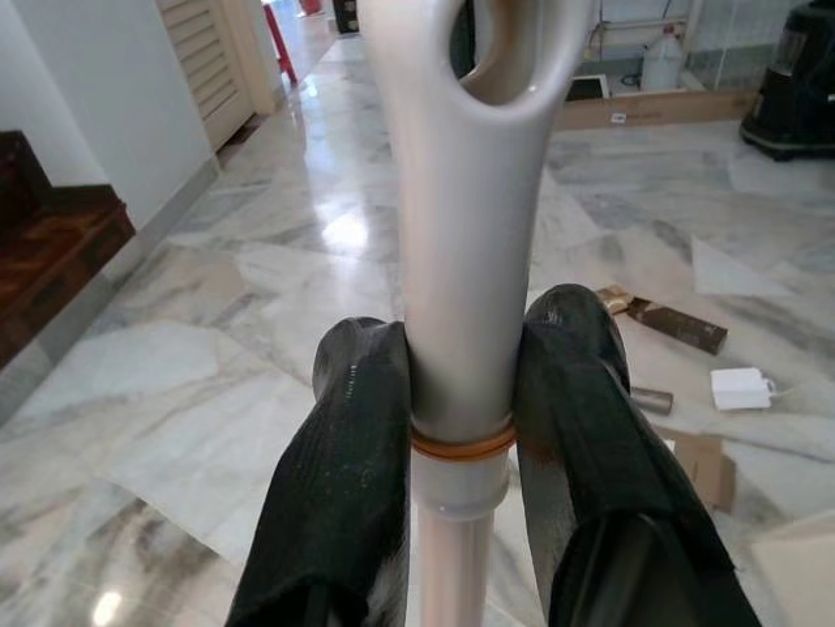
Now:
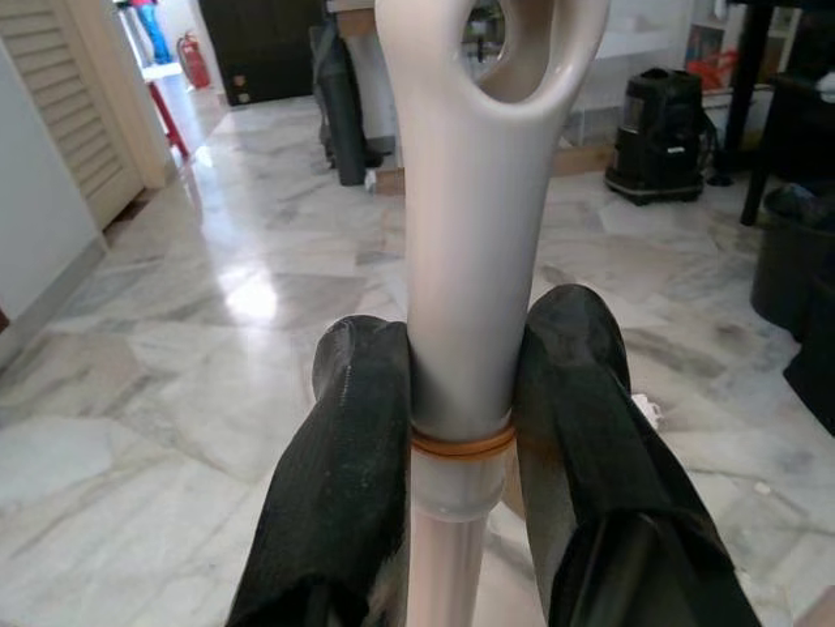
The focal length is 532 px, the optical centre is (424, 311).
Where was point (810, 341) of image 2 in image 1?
out of view
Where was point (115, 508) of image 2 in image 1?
[219, 410]
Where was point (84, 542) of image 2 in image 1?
[192, 436]
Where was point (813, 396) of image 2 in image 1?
out of view
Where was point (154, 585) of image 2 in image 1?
[250, 483]
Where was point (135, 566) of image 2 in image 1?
[234, 463]
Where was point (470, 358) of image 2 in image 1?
moved
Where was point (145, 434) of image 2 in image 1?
[247, 347]
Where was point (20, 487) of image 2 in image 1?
[141, 380]
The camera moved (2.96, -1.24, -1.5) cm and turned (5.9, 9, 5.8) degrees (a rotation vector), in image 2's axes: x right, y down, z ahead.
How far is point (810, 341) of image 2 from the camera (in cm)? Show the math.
Same point in image 1: out of view, so can't triangulate
Depth ≈ 106.4 cm
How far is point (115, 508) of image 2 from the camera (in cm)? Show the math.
Same point in image 1: (219, 410)
Lens distortion: small
Corrected for the turn = (219, 410) rotated by (-5.9, -9, -5.8) degrees = (124, 505)
Parallax in x = 124 - 115 = 9 px, too small to triangulate
Depth ≈ 103.3 cm
